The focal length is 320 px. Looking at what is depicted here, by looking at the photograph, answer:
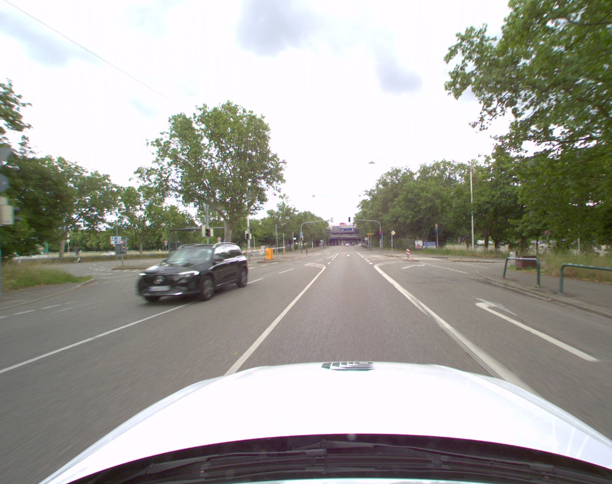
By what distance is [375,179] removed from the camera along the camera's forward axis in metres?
68.0

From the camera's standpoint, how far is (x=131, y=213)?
58.2 m

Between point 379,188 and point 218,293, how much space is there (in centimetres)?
6066

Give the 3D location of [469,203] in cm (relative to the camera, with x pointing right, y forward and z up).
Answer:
(2230, 4048, 514)

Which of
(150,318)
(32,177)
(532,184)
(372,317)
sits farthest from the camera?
(32,177)

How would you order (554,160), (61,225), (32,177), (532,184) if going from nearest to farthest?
(554,160), (532,184), (32,177), (61,225)

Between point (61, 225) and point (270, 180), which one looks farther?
point (270, 180)

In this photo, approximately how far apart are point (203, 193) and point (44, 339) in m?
29.1

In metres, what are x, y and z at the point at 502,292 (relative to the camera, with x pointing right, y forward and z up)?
(5.98, 8.87, -1.52)

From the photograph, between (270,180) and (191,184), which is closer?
(191,184)

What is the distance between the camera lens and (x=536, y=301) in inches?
291

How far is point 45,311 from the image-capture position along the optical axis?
920 cm

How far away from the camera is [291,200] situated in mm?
64933

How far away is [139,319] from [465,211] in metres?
45.4

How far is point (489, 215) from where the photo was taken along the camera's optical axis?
39.2 metres

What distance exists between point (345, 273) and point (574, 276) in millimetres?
9527

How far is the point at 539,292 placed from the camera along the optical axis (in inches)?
328

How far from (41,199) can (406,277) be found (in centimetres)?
2033

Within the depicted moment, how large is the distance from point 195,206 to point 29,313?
31216mm

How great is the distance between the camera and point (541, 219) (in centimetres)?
1705

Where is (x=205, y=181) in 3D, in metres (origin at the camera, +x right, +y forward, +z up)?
(-9.87, 33.40, 6.07)

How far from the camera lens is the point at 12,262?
18886 millimetres

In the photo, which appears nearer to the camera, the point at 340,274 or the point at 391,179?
the point at 340,274
